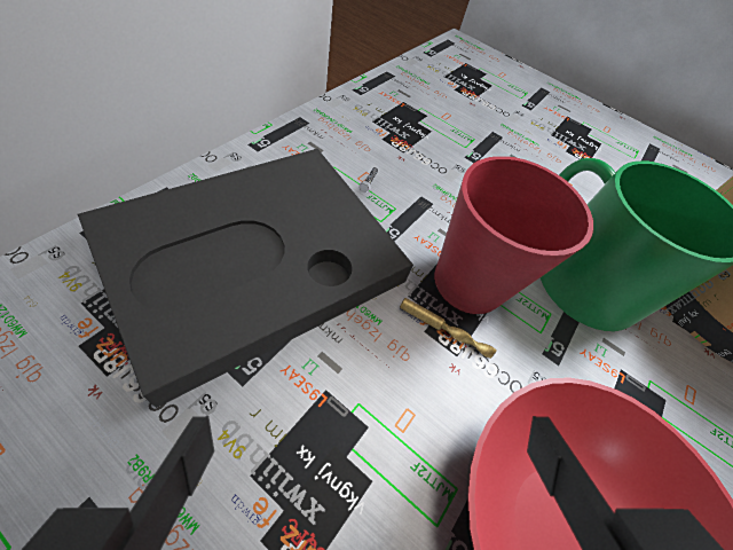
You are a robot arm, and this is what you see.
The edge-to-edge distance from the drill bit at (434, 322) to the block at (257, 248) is 0.5 inches.
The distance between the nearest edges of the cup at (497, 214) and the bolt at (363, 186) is 3.5 inches.
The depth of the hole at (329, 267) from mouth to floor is 0.6 inches.
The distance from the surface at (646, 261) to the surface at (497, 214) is 3.8 inches.
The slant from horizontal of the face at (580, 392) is 65 deg.
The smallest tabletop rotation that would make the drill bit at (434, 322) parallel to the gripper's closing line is 29 deg.
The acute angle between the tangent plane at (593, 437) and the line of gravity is 45 deg.
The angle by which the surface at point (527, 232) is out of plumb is 8 deg.
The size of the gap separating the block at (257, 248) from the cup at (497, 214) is 0.8 inches.
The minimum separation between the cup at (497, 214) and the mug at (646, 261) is 1.0 inches.
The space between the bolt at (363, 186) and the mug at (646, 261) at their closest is 6.0 inches.
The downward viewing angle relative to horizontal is 55 deg.
